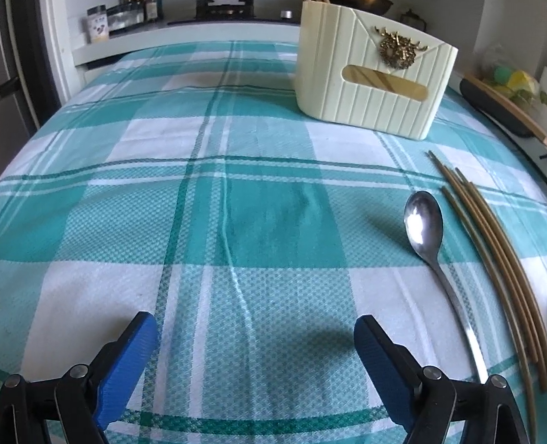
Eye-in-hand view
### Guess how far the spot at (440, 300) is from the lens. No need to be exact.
Approximately 13 cm

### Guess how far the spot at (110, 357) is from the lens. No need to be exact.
Approximately 7 cm

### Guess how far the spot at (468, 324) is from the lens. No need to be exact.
Approximately 12 cm

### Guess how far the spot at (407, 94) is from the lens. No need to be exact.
Approximately 23 cm

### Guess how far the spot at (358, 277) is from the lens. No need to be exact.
Approximately 14 cm

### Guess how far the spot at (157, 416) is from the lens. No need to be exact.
Approximately 8 cm

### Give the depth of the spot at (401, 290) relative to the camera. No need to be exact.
Approximately 13 cm

